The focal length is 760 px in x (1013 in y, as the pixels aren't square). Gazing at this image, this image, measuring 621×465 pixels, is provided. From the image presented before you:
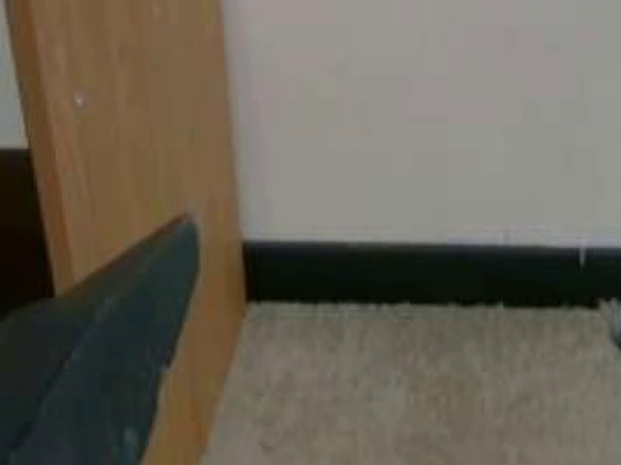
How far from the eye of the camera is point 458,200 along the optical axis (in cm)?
80.1

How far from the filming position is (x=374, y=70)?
0.754 meters

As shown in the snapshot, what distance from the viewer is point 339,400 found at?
722 mm

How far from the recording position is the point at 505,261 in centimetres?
80.7

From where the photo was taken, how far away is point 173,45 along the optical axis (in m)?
0.594

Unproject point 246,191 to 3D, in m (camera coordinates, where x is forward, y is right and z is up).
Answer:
(0.827, -0.065, 0.035)

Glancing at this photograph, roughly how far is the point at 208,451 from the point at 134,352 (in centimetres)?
60.2

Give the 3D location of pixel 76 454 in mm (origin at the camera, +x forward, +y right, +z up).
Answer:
(96, -26, -19)

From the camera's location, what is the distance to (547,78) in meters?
0.732

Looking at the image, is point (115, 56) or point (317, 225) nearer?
point (115, 56)

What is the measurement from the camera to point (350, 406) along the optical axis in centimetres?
71.8

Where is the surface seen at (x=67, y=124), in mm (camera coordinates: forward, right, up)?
(441, -131, 46)

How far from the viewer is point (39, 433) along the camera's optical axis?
8.8cm

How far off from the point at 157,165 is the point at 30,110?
0.151m

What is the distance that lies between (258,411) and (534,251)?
0.318m

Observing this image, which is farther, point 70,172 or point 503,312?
point 503,312

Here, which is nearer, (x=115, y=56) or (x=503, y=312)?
(x=115, y=56)

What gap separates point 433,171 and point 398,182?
39mm

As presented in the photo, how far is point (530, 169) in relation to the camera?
774mm

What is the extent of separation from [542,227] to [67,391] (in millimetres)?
759

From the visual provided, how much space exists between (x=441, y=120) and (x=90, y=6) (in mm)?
402
